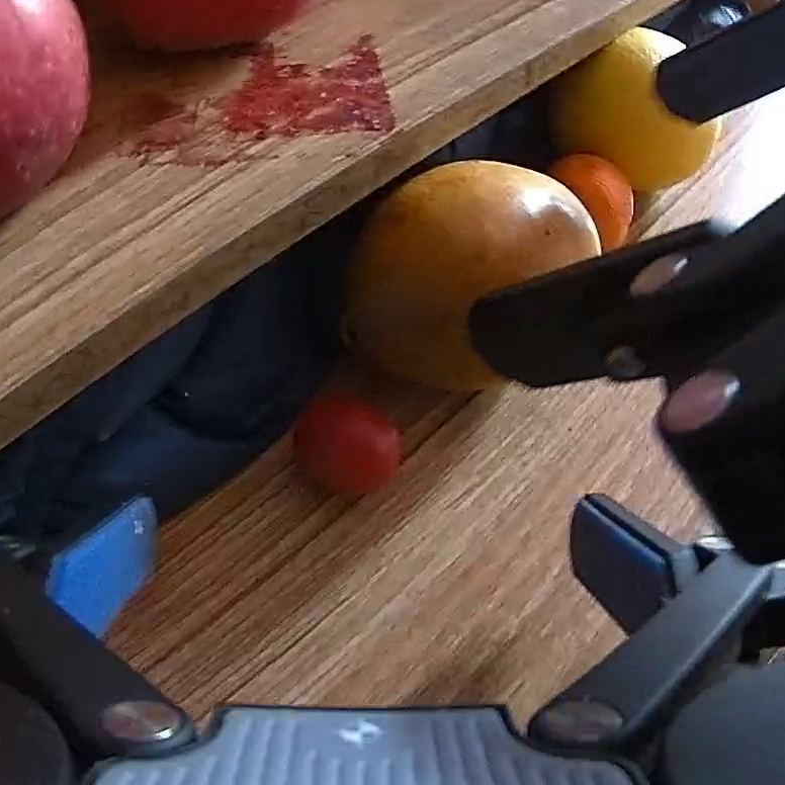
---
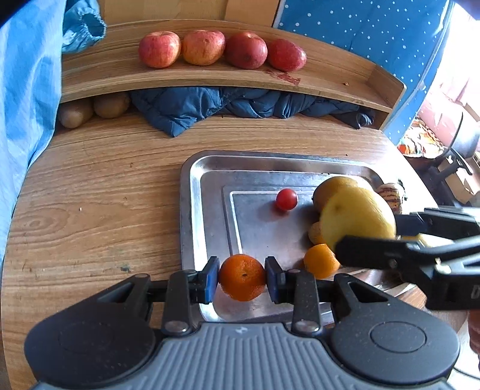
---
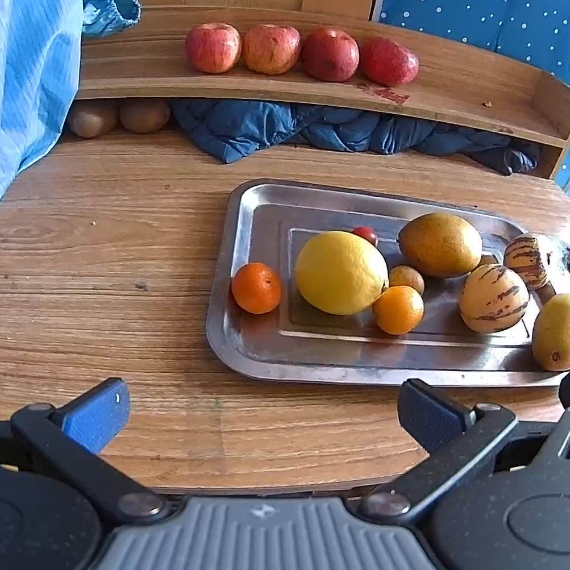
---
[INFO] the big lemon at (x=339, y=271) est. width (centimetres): 6.1
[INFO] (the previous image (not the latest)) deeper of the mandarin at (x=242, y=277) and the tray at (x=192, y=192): tray
